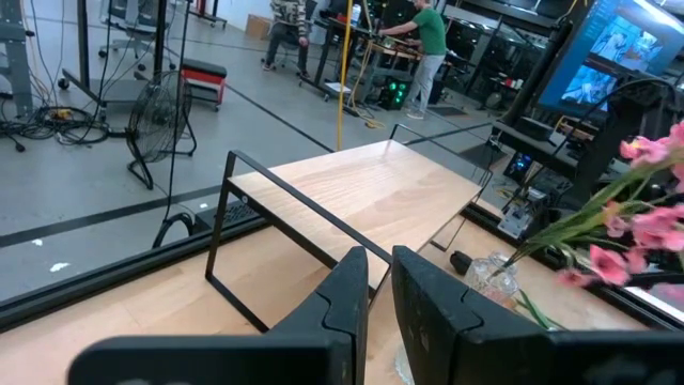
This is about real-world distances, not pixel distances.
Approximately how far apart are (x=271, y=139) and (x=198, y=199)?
1148mm

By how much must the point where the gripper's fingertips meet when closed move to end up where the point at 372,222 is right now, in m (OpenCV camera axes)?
(0.020, 0.010, 0.274)

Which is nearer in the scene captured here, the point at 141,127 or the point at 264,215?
the point at 264,215

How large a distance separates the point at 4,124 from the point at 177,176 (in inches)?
41.02

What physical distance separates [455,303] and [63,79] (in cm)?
351.4

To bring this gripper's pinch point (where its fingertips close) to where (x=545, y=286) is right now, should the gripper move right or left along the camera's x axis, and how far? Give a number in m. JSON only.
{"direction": "right", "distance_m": 0.387}

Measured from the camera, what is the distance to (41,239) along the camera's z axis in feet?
4.745

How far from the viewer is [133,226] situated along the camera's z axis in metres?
1.677

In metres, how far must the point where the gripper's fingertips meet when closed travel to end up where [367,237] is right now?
0.246

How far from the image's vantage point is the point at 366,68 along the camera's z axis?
399.8 cm

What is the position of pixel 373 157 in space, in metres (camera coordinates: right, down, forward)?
(0.046, -0.063, 0.556)

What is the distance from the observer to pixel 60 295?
34.7 cm

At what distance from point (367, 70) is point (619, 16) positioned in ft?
10.410

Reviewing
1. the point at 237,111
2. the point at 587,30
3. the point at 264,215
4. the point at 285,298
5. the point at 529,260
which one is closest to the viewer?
the point at 264,215

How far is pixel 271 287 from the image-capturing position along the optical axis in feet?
1.498

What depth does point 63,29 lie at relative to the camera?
2884mm

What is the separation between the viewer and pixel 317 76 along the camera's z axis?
4.246 meters

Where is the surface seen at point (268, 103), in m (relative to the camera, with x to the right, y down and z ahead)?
(-0.775, -0.954, 3.524)

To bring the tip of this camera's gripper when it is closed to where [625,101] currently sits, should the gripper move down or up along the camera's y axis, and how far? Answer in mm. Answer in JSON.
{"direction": "up", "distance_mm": 190}

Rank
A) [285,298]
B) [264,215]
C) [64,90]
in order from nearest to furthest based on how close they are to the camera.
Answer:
[264,215]
[285,298]
[64,90]

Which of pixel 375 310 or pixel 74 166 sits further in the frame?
pixel 74 166

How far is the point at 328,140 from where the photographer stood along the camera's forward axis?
315.1 cm

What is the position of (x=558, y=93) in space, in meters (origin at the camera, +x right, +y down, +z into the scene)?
(0.681, -0.329, 1.093)

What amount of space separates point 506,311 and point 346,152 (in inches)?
18.96

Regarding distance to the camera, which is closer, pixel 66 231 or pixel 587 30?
pixel 587 30

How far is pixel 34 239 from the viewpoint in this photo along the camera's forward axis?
4.714ft

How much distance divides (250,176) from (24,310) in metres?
0.246
